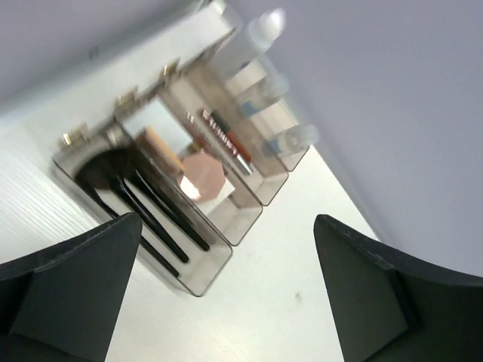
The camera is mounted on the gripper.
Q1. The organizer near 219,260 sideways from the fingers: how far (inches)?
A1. left by 0.9 in

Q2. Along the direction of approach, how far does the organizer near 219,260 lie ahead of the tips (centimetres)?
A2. 11.4 cm

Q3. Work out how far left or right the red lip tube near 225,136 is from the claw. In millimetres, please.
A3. left by 17 mm

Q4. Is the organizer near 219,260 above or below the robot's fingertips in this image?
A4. below

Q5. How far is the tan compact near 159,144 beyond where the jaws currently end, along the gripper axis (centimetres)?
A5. 17.0 cm

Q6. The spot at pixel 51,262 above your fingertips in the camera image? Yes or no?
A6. no

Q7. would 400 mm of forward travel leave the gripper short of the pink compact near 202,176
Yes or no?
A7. no

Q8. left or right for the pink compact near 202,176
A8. left

